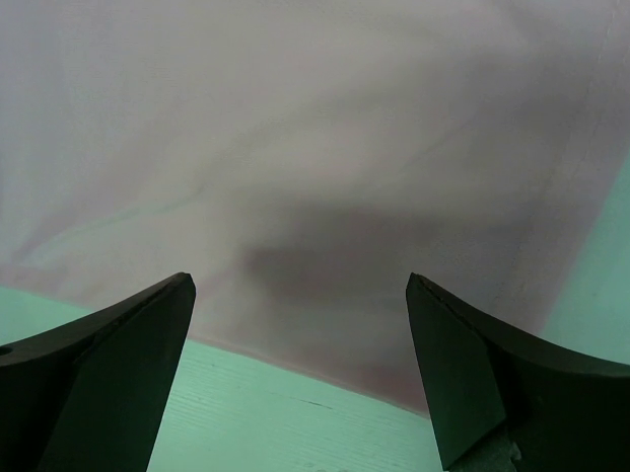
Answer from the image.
Between the spot at (538, 23) and the spot at (320, 317), which is further from where the shot was taken?
[A] the spot at (538, 23) [B] the spot at (320, 317)
B
Tell me the distance from the viewpoint to the spot at (6, 336).
[A] 1116mm [B] 561mm [C] 141mm [D] 282mm
D
The spot at (171, 268) — depth?
[A] 143mm [B] 203mm
B
Camera distance of the spot at (352, 84)?
[A] 278mm [B] 36mm [C] 71mm [D] 140mm
D
Need to know the nearer one: the spot at (300, 323) or the spot at (388, 227).
[A] the spot at (300, 323) [B] the spot at (388, 227)
B
What is the Euclidean distance between the spot at (352, 84) and the spot at (300, 323)?
[A] 177mm [B] 453mm [C] 110mm [D] 283mm
C
